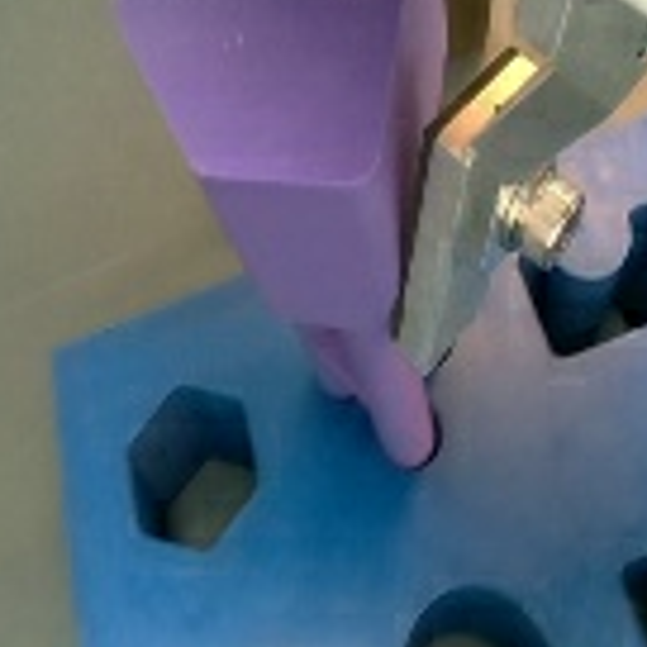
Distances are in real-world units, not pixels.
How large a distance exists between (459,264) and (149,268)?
216 millimetres

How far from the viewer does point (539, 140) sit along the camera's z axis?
11.2cm

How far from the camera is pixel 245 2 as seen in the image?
0.13 meters

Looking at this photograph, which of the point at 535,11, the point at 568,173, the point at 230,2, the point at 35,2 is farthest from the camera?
the point at 35,2

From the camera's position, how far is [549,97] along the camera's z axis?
107 mm

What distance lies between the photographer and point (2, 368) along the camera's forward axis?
30.9cm

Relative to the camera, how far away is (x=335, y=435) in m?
0.23

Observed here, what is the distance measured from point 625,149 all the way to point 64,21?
11.00 inches

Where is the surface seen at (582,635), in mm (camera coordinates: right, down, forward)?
(70, 64, 206)

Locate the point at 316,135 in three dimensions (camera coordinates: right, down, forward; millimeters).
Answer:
(-1, -22, 118)

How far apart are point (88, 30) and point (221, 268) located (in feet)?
0.46

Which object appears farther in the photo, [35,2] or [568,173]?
[35,2]

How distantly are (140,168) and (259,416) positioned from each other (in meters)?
0.15

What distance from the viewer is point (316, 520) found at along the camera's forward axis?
223mm

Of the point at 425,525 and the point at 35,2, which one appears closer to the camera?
the point at 425,525

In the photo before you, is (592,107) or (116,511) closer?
(592,107)

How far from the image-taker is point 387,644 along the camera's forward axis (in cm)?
20.8

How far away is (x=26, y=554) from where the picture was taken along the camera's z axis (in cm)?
27.7

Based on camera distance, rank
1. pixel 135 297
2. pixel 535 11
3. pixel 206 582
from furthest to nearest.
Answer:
pixel 135 297, pixel 206 582, pixel 535 11

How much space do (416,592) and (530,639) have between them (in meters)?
0.04

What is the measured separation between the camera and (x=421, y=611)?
0.21 metres

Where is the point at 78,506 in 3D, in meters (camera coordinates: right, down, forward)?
(-0.078, 0.044, 0.230)

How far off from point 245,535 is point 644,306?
155 millimetres
